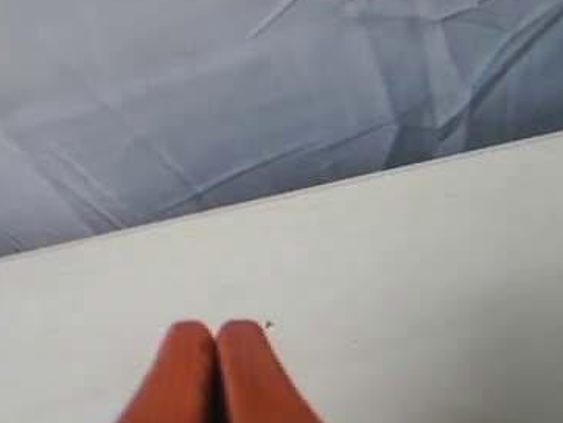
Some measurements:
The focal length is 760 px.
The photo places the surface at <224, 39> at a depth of 22.9 cm.
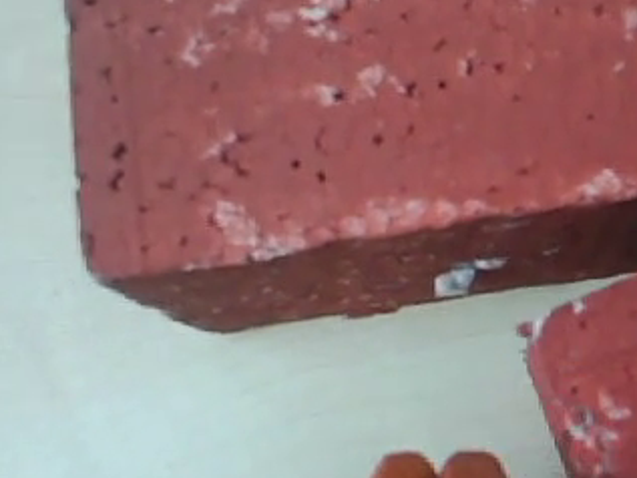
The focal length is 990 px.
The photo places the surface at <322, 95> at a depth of 14.2 cm.
